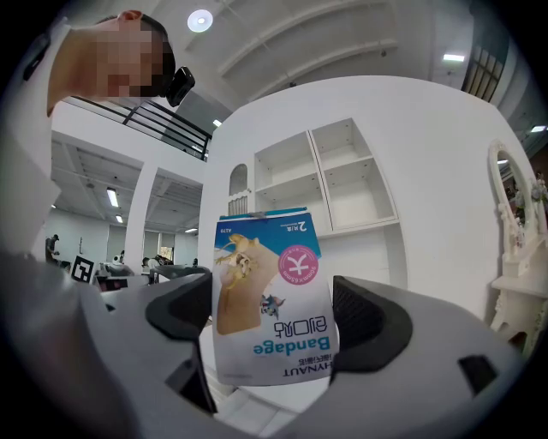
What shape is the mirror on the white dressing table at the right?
The mirror is a tall oval with an ornate frame.
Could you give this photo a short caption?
Gripper holding a package upside down indoors
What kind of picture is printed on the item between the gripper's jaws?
Cartoon characters
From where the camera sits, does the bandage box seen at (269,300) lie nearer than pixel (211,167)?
Yes
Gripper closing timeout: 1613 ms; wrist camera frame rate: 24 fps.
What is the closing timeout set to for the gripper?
The gripper closing timeout is set to 1613 ms.
